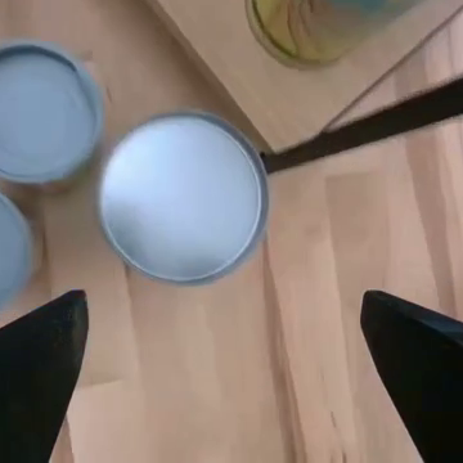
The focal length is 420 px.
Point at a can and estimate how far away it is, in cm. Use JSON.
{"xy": [183, 192], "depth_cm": 15.1}
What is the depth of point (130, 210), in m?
0.15
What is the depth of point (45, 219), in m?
0.24
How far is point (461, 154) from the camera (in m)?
0.30
